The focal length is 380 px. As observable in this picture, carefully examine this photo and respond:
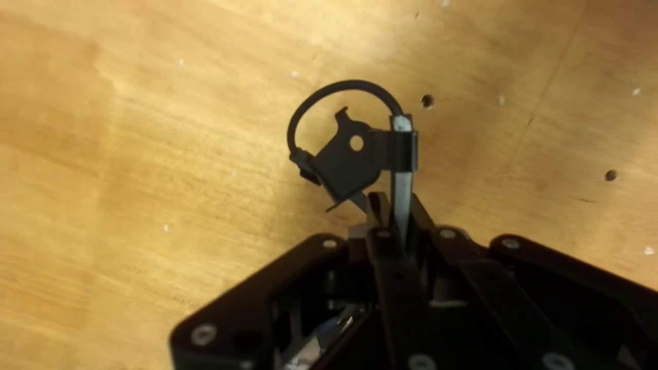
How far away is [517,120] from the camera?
28.9 centimetres

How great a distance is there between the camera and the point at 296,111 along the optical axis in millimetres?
287

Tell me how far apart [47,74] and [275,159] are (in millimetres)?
183

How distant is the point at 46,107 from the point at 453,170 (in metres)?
0.319

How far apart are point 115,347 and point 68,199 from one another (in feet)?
0.444

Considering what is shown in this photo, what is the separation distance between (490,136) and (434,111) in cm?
4.9

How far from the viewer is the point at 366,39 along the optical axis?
280mm

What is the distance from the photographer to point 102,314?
323 mm

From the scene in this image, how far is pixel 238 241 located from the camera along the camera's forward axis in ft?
1.019

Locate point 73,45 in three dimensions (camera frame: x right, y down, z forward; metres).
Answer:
(-0.192, -0.106, 0.282)

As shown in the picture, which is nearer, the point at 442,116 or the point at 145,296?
the point at 442,116

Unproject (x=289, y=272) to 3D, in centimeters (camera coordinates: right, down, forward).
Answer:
(-1.1, 2.4, 10.5)

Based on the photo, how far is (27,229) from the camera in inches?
12.14

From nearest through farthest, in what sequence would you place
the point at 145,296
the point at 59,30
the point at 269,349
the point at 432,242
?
the point at 269,349 → the point at 432,242 → the point at 59,30 → the point at 145,296

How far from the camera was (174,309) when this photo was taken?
1.062 ft

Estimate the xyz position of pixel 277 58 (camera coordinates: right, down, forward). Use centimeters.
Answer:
(-3.9, -9.6, 28.3)

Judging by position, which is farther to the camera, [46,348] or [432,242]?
[46,348]

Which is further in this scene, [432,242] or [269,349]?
[432,242]

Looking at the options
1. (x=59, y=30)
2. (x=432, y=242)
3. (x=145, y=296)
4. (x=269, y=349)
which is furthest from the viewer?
(x=145, y=296)

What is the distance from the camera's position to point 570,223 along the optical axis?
305 millimetres

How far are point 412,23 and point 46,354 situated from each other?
1.346 ft

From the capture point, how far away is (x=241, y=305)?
0.092 m

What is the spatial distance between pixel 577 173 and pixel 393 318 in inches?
11.20
